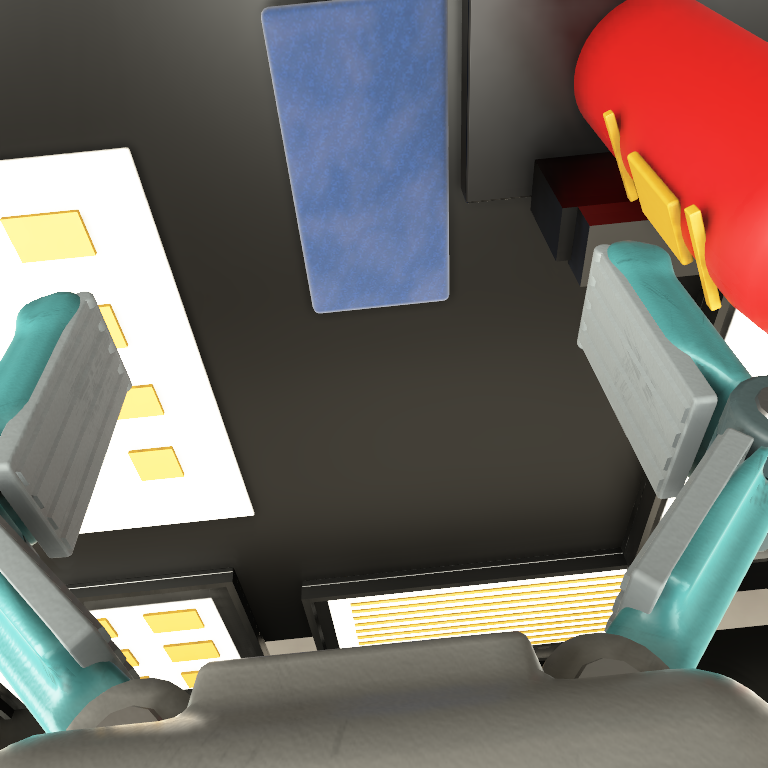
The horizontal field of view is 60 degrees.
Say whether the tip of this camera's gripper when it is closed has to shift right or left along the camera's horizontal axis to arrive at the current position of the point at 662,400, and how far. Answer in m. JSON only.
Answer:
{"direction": "right", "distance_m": 0.052}

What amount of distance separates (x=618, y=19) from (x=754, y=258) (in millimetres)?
223

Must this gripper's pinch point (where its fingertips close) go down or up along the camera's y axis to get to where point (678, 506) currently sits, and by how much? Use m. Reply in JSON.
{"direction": "down", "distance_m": 0.030}

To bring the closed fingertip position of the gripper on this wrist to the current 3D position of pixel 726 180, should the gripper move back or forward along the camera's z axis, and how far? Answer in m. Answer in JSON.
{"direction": "forward", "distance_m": 0.144}

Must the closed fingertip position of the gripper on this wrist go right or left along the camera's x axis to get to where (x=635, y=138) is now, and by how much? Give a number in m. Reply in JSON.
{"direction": "right", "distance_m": 0.142}

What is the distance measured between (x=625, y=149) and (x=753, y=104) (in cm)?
8.9

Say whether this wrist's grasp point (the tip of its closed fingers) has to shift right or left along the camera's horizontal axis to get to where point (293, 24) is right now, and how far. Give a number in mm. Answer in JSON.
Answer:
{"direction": "left", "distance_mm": 51}

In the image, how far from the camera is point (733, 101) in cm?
29.6

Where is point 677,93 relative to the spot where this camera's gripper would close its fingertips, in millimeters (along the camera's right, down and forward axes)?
(153, -130, 192)

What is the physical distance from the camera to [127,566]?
831mm

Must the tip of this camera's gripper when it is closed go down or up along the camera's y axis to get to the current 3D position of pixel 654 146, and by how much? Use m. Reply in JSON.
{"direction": "up", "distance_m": 0.107}

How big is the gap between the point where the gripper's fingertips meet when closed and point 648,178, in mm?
256

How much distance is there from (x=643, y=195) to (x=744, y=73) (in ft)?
0.231

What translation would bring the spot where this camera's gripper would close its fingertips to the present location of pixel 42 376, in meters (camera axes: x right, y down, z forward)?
(-0.049, 0.013, -0.027)

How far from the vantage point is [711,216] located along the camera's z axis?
287 mm

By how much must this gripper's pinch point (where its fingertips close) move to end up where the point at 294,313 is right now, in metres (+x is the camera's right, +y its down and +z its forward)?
(-0.073, -0.049, 0.451)

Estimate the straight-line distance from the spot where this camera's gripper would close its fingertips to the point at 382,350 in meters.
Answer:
0.488

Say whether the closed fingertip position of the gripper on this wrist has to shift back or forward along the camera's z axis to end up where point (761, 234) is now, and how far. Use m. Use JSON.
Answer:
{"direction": "forward", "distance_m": 0.124}

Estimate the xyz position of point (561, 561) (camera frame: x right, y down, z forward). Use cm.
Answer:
(23.6, 23.6, 87.5)

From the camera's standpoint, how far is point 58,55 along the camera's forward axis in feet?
1.419
